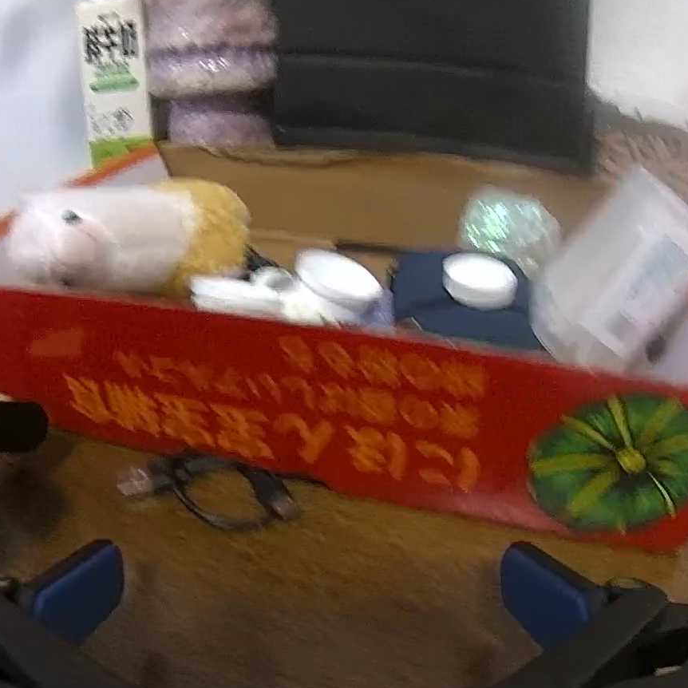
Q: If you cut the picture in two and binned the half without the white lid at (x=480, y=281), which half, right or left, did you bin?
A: Left
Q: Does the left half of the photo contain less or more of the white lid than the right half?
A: Less
